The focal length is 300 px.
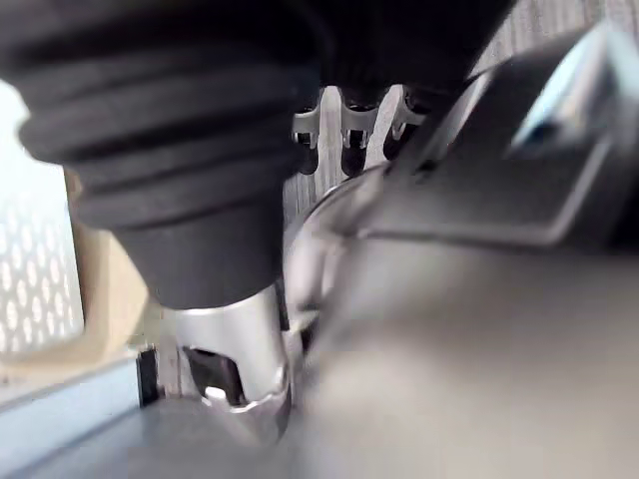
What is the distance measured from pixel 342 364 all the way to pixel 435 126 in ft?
0.275

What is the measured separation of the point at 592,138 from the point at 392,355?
0.234 feet

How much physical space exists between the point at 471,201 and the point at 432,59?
41 millimetres

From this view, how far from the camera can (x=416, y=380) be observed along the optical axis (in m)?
0.077

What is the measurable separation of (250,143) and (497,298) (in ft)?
0.212

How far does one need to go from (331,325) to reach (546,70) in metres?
0.101

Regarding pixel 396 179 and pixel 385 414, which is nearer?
pixel 385 414

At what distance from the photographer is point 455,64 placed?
8.7cm

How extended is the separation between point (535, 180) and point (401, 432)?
0.071 m

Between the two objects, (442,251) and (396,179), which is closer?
(442,251)

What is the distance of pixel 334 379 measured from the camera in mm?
94

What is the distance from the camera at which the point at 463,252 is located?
0.079 m

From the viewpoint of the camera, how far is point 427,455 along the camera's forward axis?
6.9cm

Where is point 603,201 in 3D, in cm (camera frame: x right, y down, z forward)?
(6.2, -1.1, 6.4)

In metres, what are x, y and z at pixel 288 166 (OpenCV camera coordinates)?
(-0.005, -0.018, 0.063)

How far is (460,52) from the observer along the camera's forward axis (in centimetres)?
8.4

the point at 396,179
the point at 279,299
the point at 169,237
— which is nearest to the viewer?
the point at 169,237

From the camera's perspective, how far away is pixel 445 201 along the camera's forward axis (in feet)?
0.291

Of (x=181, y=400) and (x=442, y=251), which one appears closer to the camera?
(x=442, y=251)

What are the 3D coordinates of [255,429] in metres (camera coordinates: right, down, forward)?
(-0.017, 0.053, 0.089)

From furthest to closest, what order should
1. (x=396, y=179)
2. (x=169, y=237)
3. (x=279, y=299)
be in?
1. (x=396, y=179)
2. (x=279, y=299)
3. (x=169, y=237)

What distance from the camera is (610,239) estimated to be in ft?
0.198

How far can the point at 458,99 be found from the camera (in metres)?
0.096
